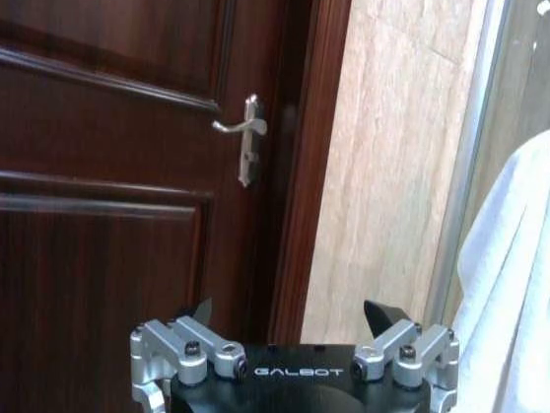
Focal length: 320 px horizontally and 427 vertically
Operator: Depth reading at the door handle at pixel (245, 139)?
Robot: Around 68.9 cm
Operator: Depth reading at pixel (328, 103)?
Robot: Around 64.1 cm
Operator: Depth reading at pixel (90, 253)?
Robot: Around 58.0 cm
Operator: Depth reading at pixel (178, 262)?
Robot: Around 66.8 cm
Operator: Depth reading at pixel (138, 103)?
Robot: Around 57.3 cm
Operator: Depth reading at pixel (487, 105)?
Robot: Around 89.3 cm
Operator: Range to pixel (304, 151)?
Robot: Around 64.1 cm
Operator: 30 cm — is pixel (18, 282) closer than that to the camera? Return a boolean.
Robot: False
